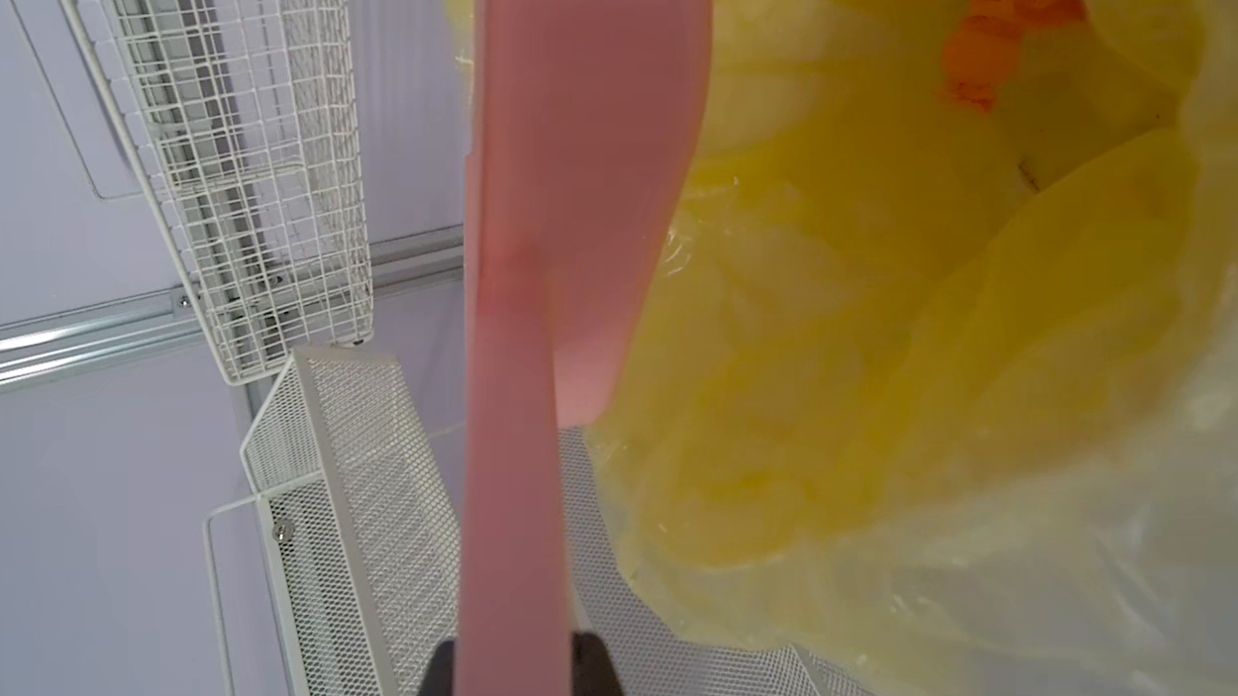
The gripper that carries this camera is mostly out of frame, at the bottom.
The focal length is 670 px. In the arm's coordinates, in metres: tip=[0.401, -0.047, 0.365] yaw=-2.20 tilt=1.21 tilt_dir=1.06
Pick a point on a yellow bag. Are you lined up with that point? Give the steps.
Yellow bag: pixel (1039, 432)
Going straight down, the gripper lands at: (885, 530)
Gap right in the picture ≈ 0.009 m
Gap up in the picture ≈ 0.026 m
Picture right, in the arm's axes = (cos(yaw), sin(yaw)) = (cos(-2.20), sin(-2.20)) = (-0.589, -0.808)
Picture up, in the arm's axes = (-sin(yaw), cos(yaw)) = (0.808, -0.589)
Move = gap right * picture right + gap up * picture up = 0.009 * (-0.589, -0.808) + 0.026 * (0.808, -0.589) = (0.016, -0.023) m
New position = tip + move = (0.401, -0.047) + (0.016, -0.023) = (0.417, -0.070) m
Distance to move = sqrt(0.016^2 + (-0.023)^2) = 0.028 m
Lined up (within 0.02 m)? 0.028 >= 0.02, so no
